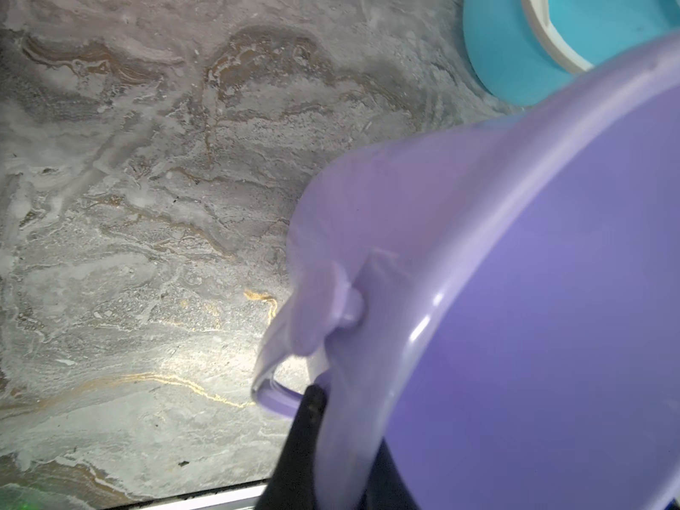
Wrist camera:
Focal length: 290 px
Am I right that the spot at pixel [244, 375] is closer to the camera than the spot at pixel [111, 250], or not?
No.
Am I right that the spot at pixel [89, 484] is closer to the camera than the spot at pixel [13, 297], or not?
No.
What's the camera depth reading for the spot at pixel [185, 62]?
20.7 cm.
